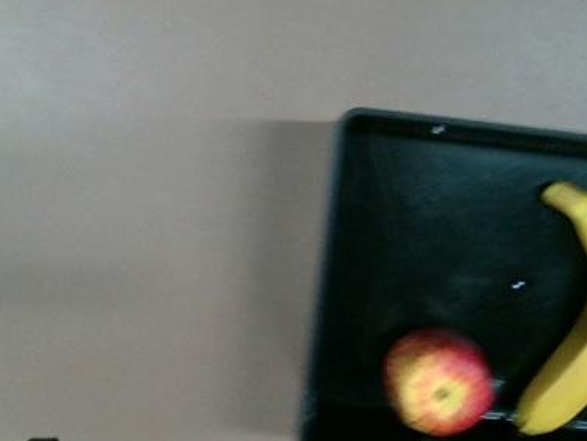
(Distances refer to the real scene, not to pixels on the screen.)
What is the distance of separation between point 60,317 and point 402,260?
274 mm

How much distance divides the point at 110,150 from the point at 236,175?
9.6 centimetres

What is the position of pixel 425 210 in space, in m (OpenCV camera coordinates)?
(0.099, -0.007, 0.461)

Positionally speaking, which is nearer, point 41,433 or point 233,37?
point 233,37

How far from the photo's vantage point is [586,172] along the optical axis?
0.454 m

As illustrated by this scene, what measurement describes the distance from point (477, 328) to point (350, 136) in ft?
0.593

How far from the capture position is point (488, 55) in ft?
1.447

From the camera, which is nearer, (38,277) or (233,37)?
(233,37)

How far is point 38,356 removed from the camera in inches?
19.22

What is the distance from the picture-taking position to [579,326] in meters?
0.460

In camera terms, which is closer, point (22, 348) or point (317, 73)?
point (317, 73)

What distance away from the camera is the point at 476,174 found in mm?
456

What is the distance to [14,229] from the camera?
1.537 ft

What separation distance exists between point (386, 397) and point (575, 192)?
21.3cm

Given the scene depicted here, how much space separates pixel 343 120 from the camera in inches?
13.81

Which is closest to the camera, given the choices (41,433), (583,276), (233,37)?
(233,37)

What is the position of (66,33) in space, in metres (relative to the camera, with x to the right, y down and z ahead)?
(-0.164, -0.135, 0.441)

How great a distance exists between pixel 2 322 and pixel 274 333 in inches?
8.68

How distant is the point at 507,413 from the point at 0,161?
0.445 meters

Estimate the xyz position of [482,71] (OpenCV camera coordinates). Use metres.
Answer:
(0.135, -0.106, 0.443)

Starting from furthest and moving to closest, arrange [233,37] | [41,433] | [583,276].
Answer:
[41,433]
[583,276]
[233,37]

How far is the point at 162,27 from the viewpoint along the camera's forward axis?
1.442ft

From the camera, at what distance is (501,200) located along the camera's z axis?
0.459 metres
